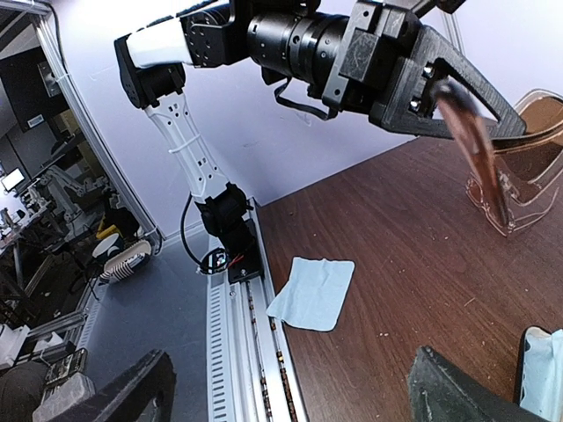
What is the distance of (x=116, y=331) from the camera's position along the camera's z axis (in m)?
0.531

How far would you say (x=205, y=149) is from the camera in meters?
0.486

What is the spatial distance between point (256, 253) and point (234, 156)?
279 millimetres

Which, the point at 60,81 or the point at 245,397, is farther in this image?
the point at 60,81

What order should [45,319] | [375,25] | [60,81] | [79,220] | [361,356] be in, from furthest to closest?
[45,319]
[79,220]
[60,81]
[361,356]
[375,25]

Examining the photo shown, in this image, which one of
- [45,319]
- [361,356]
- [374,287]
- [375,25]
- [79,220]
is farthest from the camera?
[45,319]

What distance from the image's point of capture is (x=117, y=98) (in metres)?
0.609

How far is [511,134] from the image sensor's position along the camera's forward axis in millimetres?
125

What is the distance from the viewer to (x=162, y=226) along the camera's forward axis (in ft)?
2.559

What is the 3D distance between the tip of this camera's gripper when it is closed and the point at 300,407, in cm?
27.5

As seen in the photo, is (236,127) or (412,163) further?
(236,127)

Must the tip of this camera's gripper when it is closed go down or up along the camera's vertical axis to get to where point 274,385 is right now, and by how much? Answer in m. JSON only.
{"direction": "down", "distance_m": 0.171}

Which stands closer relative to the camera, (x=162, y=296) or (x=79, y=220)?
(x=162, y=296)

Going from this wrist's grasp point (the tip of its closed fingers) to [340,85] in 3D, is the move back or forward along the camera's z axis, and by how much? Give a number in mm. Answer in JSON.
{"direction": "forward", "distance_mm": 52}

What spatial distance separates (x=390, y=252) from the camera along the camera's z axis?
45.7cm

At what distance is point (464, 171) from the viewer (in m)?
0.544

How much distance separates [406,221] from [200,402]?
44.0cm

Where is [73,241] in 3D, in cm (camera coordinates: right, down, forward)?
(-96.7, 14.9, 111.7)

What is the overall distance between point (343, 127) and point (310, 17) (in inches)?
23.06

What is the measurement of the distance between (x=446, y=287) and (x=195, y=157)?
0.432m

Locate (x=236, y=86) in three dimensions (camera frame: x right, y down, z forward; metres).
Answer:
(-0.117, -0.287, 0.658)

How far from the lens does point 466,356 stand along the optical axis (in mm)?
268

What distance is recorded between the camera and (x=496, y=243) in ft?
1.224

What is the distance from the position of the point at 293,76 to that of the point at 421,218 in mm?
385

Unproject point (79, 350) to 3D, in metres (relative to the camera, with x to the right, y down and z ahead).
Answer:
(-0.448, 0.308, 0.490)

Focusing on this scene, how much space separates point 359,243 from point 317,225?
0.116m

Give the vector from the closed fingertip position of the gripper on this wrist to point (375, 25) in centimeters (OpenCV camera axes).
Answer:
(4.4, -14.8, 3.5)
